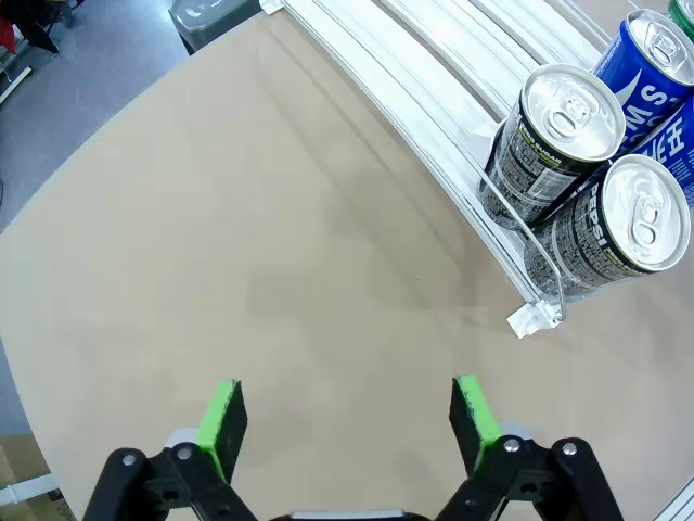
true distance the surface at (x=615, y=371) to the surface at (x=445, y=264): 15.5 cm
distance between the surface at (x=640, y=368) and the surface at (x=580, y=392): 5.7 cm
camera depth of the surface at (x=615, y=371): 23.3 cm
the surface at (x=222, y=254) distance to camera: 28.5 cm
